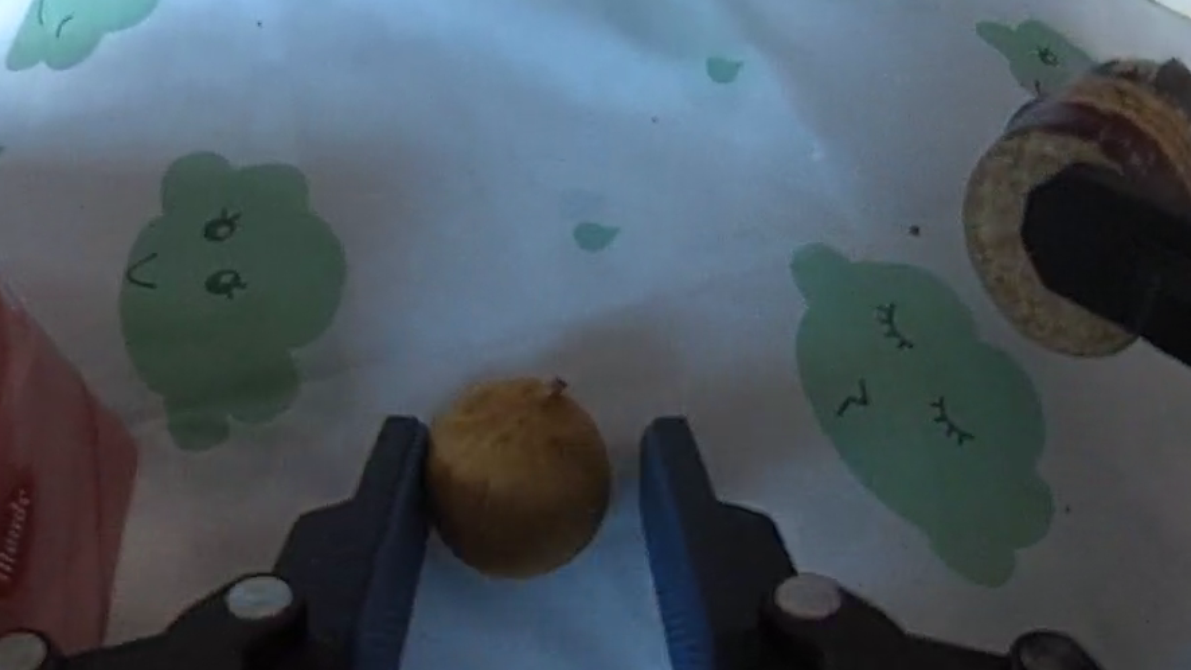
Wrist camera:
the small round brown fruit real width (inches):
1
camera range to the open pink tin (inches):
3
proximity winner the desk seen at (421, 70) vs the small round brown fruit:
small round brown fruit
